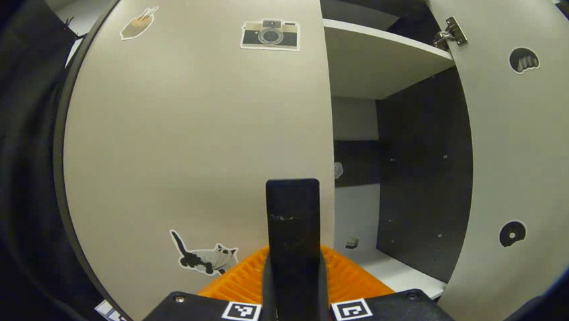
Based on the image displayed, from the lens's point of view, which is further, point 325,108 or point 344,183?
point 344,183

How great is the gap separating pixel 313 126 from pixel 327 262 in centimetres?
11.3

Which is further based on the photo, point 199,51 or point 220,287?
point 199,51

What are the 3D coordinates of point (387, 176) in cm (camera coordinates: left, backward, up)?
(-25.1, -47.9, -5.0)

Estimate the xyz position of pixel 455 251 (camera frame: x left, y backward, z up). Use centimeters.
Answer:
(-28.3, -24.2, -18.4)

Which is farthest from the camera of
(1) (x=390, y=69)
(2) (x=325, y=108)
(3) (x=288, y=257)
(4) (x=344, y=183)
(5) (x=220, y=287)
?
(4) (x=344, y=183)

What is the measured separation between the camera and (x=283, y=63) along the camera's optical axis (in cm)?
16.2

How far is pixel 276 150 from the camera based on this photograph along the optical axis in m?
0.16

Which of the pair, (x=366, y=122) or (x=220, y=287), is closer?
(x=220, y=287)

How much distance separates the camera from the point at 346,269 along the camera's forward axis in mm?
104

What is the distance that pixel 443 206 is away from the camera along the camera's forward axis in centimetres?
29.5

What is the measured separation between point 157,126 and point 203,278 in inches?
5.76

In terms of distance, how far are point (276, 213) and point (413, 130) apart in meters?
0.39

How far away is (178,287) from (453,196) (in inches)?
15.89

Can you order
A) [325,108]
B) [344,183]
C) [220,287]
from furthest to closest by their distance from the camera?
[344,183], [325,108], [220,287]

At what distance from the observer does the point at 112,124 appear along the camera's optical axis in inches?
5.29

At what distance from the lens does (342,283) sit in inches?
3.52

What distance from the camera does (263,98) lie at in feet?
0.52

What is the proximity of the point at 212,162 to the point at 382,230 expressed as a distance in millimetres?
511

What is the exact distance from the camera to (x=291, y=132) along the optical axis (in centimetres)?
16.2

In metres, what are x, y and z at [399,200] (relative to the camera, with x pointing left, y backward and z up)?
(-0.262, -0.433, -0.111)

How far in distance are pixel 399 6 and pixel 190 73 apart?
428 millimetres

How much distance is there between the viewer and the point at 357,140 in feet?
1.61
